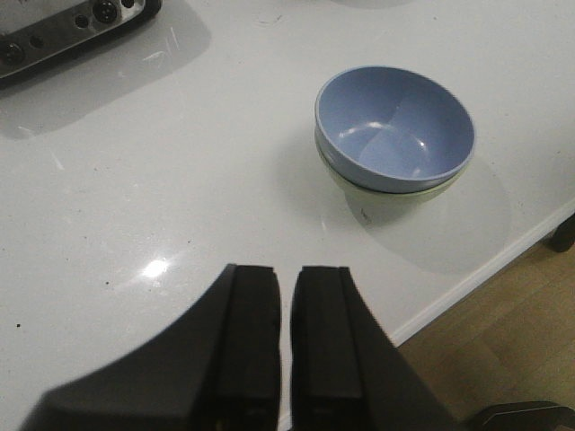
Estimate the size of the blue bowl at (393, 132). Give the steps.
Physical size ~ 13.3 cm
Edge pixels: (316, 129), (473, 129)
Size in the image = 473 - 316 = 157 px
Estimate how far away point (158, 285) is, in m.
0.38
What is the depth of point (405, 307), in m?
0.35
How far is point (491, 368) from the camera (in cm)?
102.2
